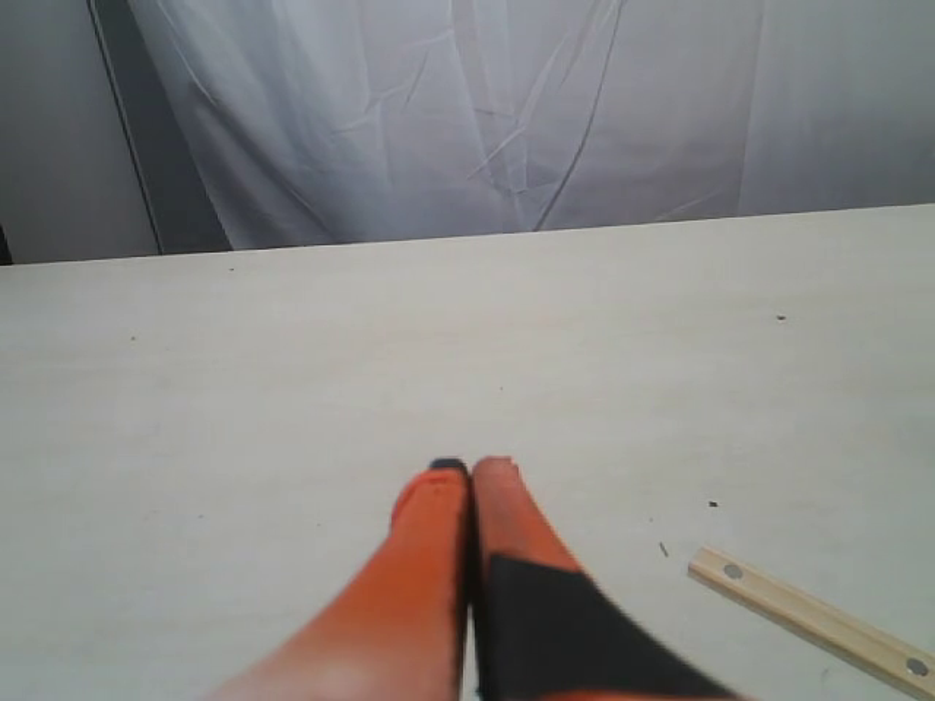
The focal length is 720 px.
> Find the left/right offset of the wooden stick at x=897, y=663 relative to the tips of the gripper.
17.5 cm right.
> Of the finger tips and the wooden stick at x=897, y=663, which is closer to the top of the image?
The finger tips.
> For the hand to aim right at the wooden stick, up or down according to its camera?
Down.
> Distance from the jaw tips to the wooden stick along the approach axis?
12.6 cm.
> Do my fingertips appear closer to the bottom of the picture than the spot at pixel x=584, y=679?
No.
